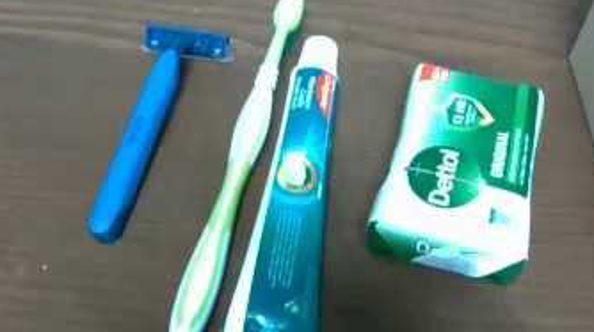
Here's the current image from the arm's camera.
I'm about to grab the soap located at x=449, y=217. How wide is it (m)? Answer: 0.052 metres
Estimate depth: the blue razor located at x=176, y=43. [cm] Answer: 27.4 centimetres
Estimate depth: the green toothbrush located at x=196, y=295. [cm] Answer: 20.2 centimetres
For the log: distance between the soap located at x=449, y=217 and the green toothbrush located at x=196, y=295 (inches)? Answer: 3.6 inches
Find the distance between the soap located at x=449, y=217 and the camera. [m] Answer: 0.203 metres
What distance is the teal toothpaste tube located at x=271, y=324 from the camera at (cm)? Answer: 19.8 centimetres
